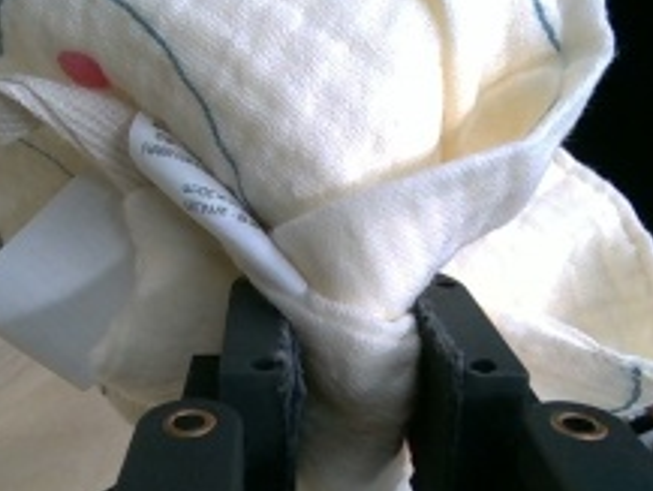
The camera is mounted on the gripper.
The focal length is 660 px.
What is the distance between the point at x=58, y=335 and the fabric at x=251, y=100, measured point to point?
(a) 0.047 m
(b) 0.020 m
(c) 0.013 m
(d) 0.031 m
(a) 0.047 m
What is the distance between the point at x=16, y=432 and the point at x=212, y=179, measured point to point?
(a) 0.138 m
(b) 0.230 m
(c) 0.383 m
(a) 0.138 m
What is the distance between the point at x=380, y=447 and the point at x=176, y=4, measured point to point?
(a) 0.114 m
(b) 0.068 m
(b) 0.068 m
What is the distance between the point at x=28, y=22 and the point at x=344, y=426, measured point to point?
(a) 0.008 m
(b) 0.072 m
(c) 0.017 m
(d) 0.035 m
(b) 0.072 m
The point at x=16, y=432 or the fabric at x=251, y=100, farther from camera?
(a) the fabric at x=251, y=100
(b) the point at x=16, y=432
(b) the point at x=16, y=432
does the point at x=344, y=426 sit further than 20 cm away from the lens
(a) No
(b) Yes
(a) No
